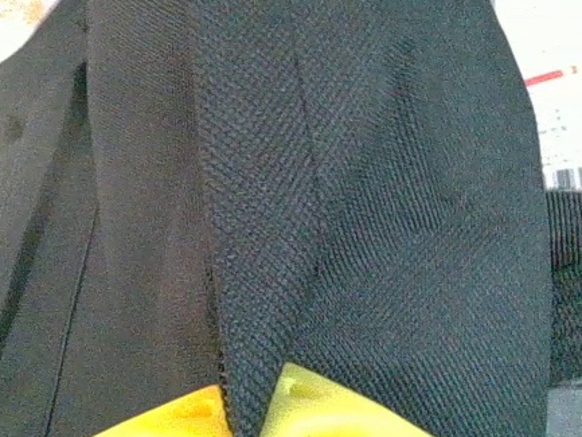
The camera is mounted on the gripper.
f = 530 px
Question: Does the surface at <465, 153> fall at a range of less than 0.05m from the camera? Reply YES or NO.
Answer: NO.

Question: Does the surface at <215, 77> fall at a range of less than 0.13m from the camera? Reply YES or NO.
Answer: YES.

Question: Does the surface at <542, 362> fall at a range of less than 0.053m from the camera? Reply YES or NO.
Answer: NO.

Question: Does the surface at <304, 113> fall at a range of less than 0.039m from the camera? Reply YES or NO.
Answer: NO.

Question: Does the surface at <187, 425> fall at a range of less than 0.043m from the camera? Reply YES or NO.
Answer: NO.

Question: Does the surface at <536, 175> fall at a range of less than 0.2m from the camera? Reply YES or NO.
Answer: YES.

